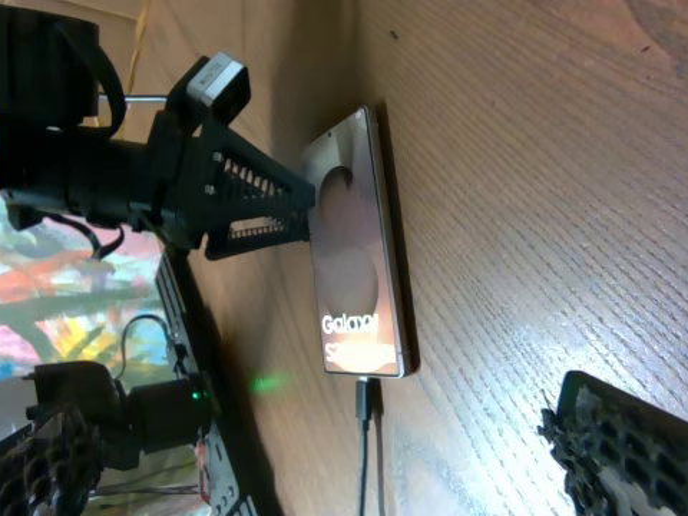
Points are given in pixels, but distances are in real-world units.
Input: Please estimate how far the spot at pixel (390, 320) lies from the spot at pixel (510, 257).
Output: 7.7cm.
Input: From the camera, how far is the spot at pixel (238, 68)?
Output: 29.9cm.
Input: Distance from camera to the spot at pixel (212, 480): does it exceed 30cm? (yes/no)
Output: Yes.
